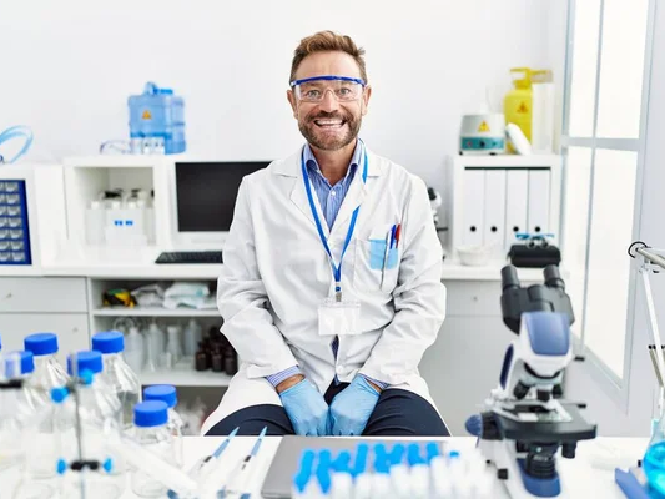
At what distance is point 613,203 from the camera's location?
228 cm

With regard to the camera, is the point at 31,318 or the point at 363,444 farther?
the point at 31,318

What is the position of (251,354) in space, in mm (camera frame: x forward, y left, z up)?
(1723, 216, -281)

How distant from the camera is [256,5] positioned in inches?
116

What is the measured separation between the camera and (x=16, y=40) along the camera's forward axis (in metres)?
3.00

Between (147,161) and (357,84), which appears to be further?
(147,161)

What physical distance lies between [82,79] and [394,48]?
1.45m

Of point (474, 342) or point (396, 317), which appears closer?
point (396, 317)

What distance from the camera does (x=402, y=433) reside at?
1486mm

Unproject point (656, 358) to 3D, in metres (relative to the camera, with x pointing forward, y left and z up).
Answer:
(1.09, -0.55, -0.19)

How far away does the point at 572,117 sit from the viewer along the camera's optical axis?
2708 mm

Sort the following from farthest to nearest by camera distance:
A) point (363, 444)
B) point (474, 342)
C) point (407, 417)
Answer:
1. point (474, 342)
2. point (407, 417)
3. point (363, 444)

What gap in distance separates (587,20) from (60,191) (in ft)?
7.46

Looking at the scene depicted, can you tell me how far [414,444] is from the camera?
102cm

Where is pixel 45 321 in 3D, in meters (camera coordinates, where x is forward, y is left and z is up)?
(2.59, 1.14, -0.29)

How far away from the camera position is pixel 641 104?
74.7 inches

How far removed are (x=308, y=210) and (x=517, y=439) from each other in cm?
102

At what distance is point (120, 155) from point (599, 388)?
83.9 inches

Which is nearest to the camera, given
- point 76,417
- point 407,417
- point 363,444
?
point 76,417

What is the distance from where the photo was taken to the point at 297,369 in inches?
67.2

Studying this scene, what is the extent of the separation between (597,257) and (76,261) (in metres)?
2.04

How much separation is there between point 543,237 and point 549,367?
164 cm

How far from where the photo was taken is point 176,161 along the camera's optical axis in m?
2.78
